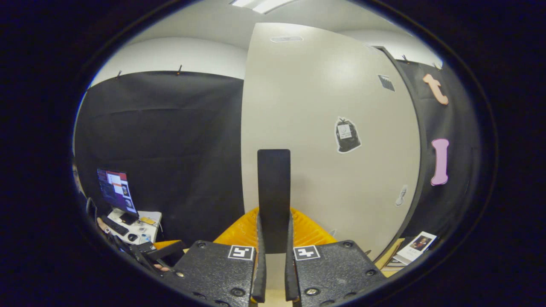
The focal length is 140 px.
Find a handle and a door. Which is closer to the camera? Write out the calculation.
Handle: pixel (274, 192), depth ~ 11.9 cm
Door: pixel (324, 106), depth ~ 16.6 cm
Compare the depths: 11.9 < 16.6
Closer: handle
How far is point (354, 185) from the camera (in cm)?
15.6
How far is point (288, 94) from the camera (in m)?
0.174
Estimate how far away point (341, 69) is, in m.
0.150
